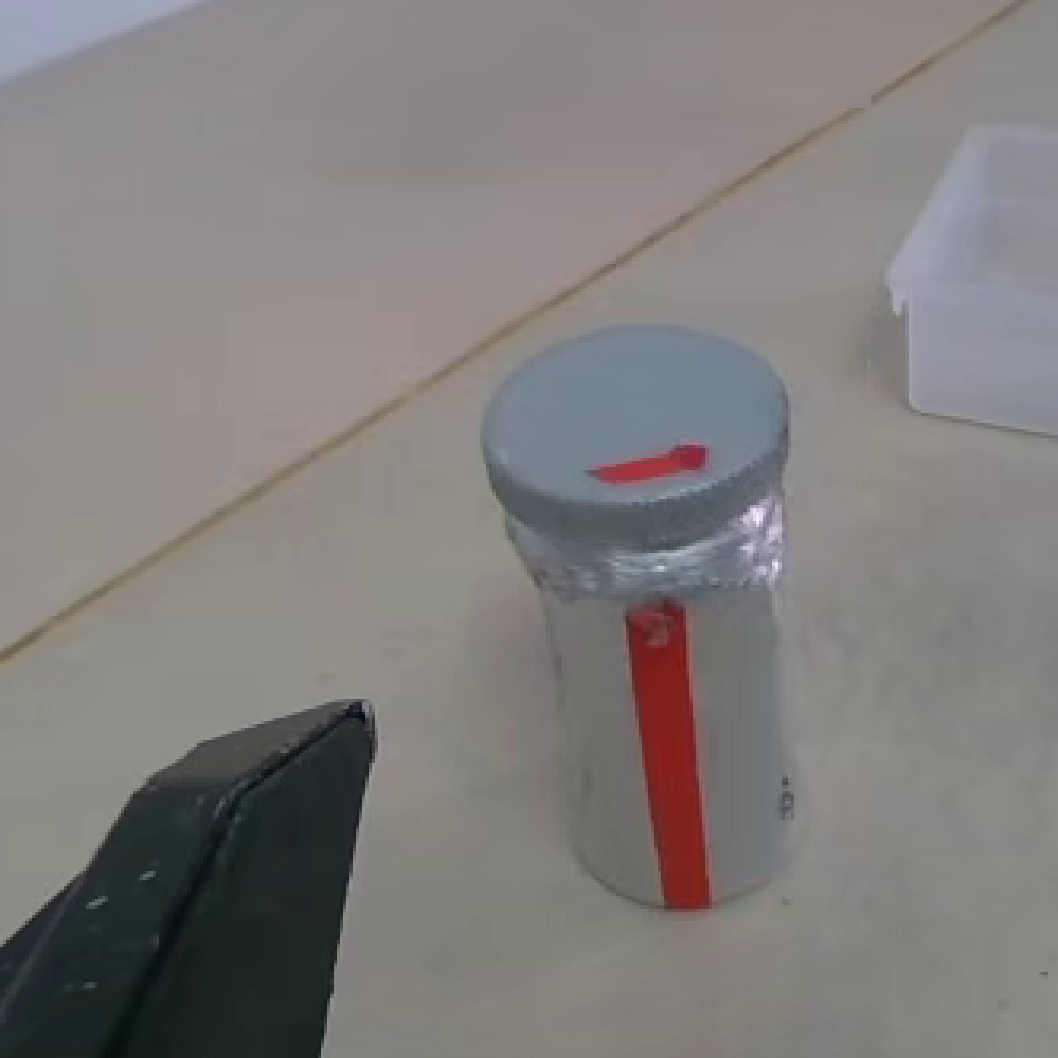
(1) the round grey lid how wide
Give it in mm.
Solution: 46mm.
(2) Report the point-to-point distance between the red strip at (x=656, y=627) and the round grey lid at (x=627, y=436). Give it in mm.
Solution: 30mm.
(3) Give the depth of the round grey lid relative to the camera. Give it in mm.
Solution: 188mm.
